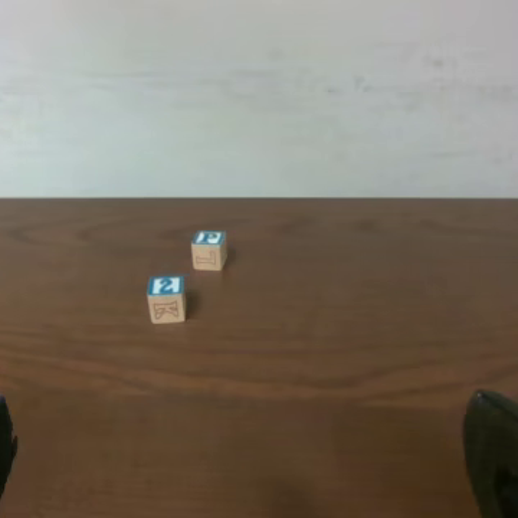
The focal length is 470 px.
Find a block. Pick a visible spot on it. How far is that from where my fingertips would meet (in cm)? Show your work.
Where the fingertips would meet: at (230, 428), depth ≈ 9.5 cm
Block: at (167, 287), depth ≈ 40.2 cm
Forward = object depth − fingertip depth = 40.2 − 9.5 = 30.7 cm
Right of the fingertips ≈ -5.5 cm
Down from the fingertips ≈ -0.9 cm
Straight-line distance = √(forward² + right² + down²) = √(30.7² + (-5.5)² + (-0.9)²) = 31.2 cm
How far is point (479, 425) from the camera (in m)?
0.09
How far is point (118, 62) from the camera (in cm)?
59.5
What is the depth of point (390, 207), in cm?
58.8
